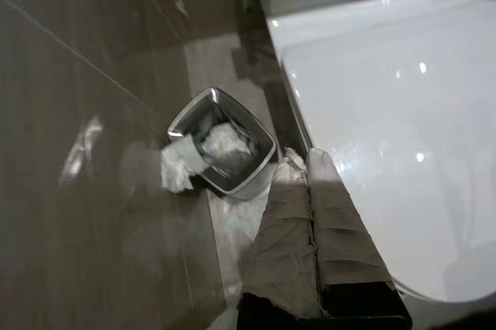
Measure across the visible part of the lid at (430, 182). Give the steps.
Actual size ≈ 47.0 cm
Edges: (392, 24), (460, 301)
Apparent size = √((460 − 392)² + (301 − 24)²) = 285 px
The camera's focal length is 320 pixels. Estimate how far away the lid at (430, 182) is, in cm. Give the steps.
Distance = focal length × actual size / apparent size = 320 × 47.0 / 285 = 52.8 cm
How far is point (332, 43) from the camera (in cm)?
54.5
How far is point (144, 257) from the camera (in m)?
0.511
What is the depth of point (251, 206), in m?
0.963
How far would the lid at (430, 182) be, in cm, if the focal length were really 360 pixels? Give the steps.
Distance = focal length × actual size / apparent size = 360 × 47.0 / 285 = 59.4 cm
